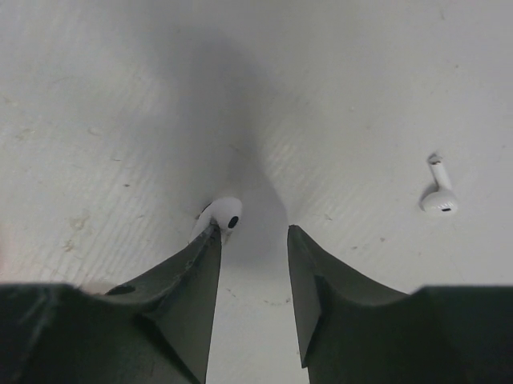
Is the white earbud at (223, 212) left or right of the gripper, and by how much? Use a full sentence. Taken left-right from the claw, the white earbud at (223, 212) is located 1.5 centimeters to the left.
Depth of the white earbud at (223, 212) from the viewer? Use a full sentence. Along the camera's viewing axis, the white earbud at (223, 212) is 14.6 centimeters out.
